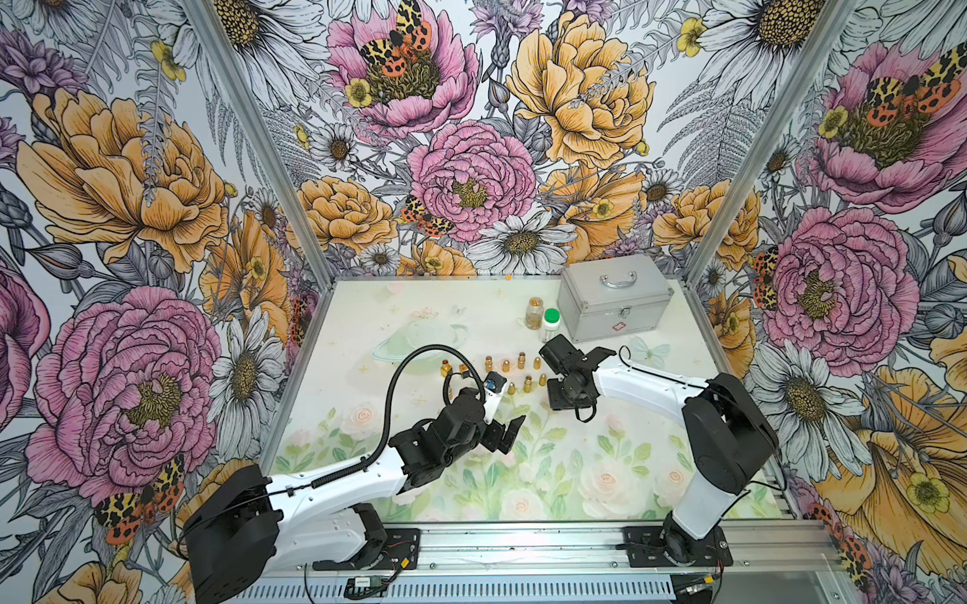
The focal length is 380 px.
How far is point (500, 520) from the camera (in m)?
0.788
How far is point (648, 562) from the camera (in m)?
0.738
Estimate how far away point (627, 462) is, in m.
0.871
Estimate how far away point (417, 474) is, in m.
0.576
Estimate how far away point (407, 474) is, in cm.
56.0
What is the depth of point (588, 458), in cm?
87.2
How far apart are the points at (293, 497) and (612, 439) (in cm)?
68.8
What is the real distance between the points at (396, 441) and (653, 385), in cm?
39.8
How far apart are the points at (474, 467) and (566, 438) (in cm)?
22.5
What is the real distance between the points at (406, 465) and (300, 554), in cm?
18.0
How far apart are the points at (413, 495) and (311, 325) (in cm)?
64.0
